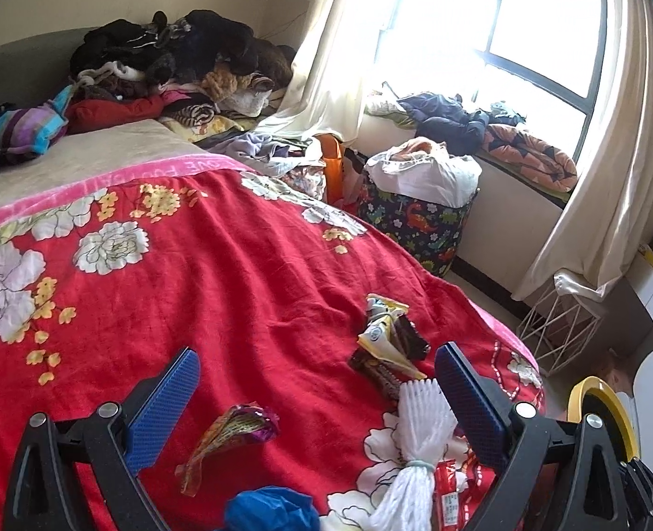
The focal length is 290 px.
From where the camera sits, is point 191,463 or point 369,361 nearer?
point 191,463

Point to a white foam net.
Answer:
(413, 461)

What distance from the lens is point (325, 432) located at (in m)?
0.181

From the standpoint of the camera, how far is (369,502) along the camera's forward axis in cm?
14.8

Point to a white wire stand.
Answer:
[563, 320]

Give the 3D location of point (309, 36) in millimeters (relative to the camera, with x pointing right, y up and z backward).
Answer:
(-82, 1394, -1359)

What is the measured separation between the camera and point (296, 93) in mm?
1469

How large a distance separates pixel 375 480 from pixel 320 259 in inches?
10.50

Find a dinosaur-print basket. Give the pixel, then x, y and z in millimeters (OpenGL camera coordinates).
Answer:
[417, 217], at (367, 194, -1111)

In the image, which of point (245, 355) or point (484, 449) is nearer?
point (484, 449)

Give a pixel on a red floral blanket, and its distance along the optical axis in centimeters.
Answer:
[229, 273], 28.8 centimeters

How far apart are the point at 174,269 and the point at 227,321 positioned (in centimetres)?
10.6

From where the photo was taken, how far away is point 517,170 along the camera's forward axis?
114.2cm

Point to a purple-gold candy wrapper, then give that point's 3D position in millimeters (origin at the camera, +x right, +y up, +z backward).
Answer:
(229, 433), at (-53, -94, -137)

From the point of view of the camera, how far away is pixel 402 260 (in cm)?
41.1

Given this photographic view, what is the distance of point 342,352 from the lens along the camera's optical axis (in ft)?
0.838

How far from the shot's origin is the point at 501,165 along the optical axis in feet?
3.915

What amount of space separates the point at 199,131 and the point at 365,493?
1555 millimetres

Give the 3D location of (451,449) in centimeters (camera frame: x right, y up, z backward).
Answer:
(11.0, -15.7, -19.6)

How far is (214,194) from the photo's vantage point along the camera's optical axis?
45.9 centimetres

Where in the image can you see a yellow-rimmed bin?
[605,409]

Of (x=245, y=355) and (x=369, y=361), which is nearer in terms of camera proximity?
(x=245, y=355)

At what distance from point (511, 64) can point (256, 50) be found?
5.730ft
